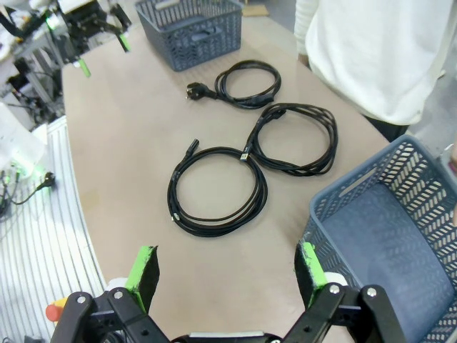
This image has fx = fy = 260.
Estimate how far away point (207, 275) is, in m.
0.37
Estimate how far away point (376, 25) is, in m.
0.37
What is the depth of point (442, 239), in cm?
31.4
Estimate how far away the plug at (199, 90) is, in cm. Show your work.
True size ~ 5.3 cm
Edges: (186, 92), (210, 90)
Apparent size = sqrt((210 - 186)**2 + (92 - 90)**2) = 24 px
Depth = focal length * true size / apparent size = 260 * 5.3 / 24 = 57.4 cm
